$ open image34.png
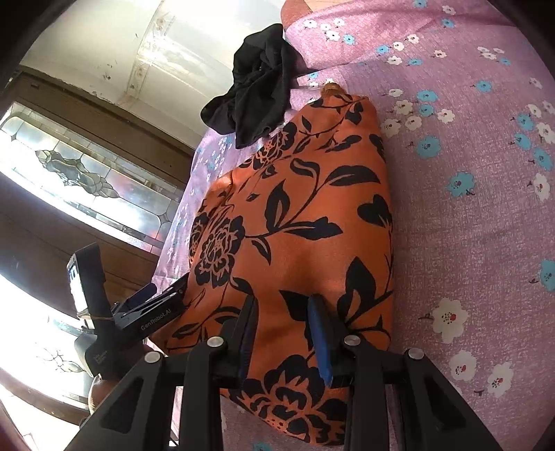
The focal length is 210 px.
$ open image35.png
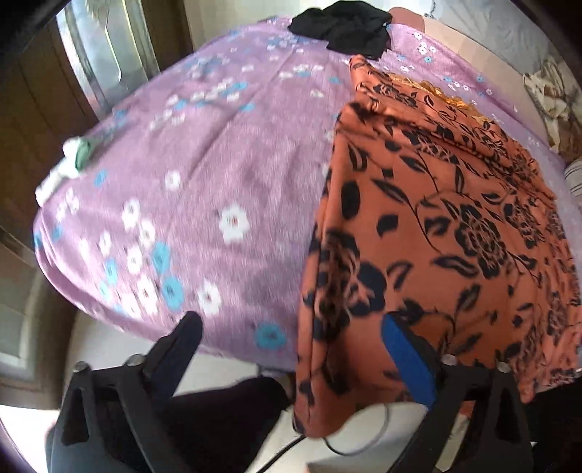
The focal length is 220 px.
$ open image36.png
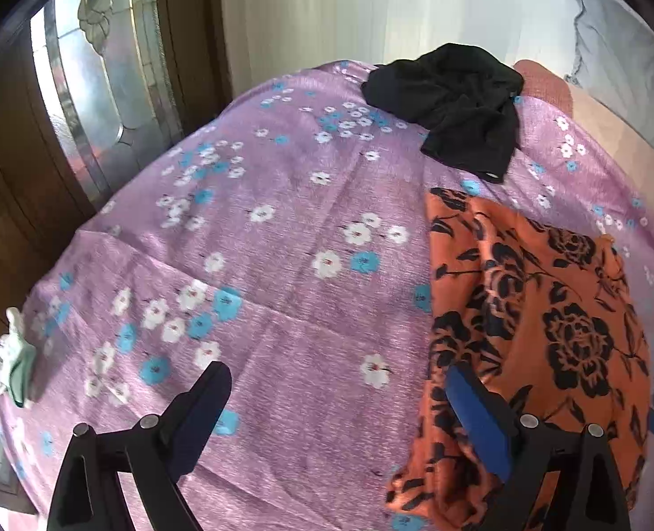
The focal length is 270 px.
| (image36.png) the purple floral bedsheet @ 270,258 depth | 217 mm |
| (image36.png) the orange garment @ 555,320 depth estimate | 124 mm |
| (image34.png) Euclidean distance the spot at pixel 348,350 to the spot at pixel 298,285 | 53 mm |
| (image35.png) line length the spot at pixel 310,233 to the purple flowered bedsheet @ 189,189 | 104 mm |
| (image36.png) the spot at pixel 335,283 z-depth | 201 mm |
